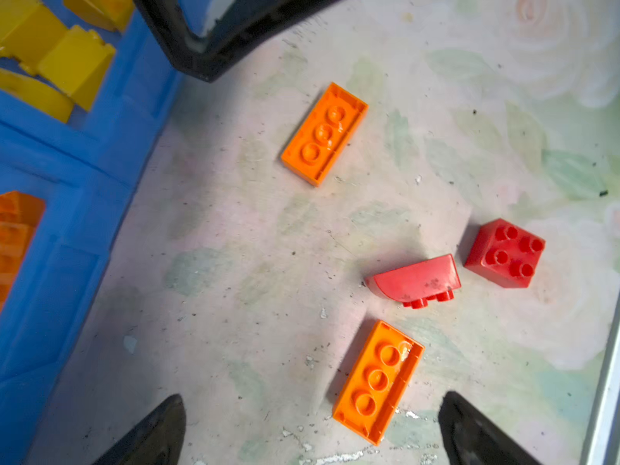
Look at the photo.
the orange brick located at (x=314, y=149) vertical misalignment, end effector frame (inches; count up as positive) = 2.5
forward distance from the gripper tips along the gripper's pointing direction to the orange brick located at (x=314, y=149) (inches) = 5.2
